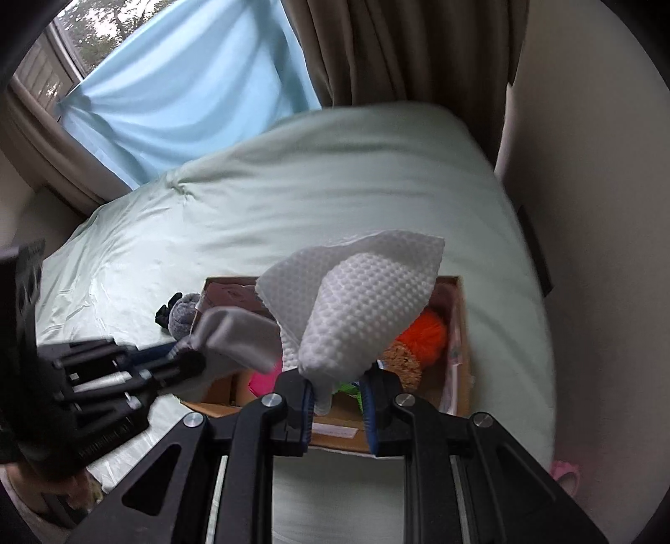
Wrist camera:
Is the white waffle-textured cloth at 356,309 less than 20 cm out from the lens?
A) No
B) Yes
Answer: B
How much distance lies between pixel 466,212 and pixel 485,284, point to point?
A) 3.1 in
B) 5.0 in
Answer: B
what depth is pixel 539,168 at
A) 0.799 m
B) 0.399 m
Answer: B
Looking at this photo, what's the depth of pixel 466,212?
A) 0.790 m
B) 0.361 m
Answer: B
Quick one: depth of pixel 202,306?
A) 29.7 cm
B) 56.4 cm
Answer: A
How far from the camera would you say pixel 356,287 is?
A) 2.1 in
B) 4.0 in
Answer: B
